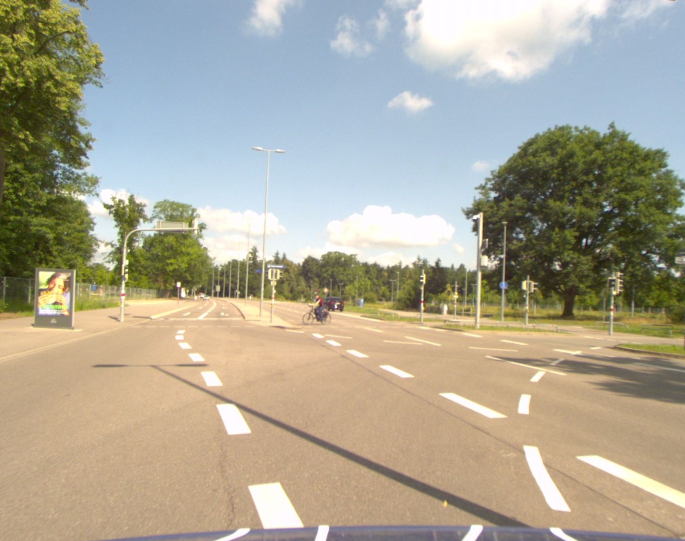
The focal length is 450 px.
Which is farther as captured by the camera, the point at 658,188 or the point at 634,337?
the point at 658,188

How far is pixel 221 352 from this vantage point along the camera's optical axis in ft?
43.0

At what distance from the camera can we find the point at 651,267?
45878 mm

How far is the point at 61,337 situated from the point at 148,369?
27.7 feet

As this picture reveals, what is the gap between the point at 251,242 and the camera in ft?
206

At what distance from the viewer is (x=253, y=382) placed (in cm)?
862

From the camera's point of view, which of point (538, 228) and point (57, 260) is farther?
point (538, 228)

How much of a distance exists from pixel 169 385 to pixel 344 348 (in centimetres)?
718

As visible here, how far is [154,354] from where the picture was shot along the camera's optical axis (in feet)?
40.3

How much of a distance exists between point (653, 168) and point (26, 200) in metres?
50.5

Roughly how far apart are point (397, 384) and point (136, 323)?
20415 millimetres

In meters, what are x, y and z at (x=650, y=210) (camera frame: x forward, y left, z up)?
(41.61, -27.15, 5.08)

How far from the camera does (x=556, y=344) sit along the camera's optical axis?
61.3 ft

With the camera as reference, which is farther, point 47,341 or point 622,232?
point 622,232

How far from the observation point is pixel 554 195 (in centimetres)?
4990

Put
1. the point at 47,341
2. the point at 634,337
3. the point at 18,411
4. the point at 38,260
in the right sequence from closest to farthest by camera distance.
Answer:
1. the point at 18,411
2. the point at 47,341
3. the point at 634,337
4. the point at 38,260

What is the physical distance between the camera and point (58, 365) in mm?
10022

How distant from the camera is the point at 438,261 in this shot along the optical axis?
58.4m

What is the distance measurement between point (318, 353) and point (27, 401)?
302 inches

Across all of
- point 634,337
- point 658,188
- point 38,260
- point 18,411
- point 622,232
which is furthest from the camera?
point 622,232

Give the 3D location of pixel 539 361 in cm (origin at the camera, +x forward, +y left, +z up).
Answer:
(1294, -556, -261)

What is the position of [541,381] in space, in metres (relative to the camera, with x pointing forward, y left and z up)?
(9.54, -4.15, -2.35)

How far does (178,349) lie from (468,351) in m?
9.15
